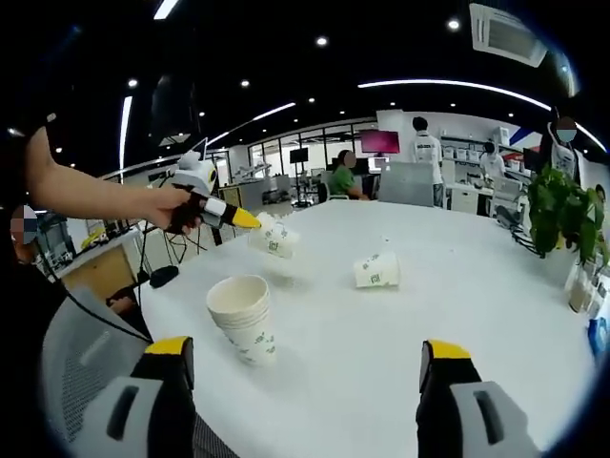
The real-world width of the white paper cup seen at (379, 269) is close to 57 mm.
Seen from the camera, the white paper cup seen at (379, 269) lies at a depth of 336 mm.
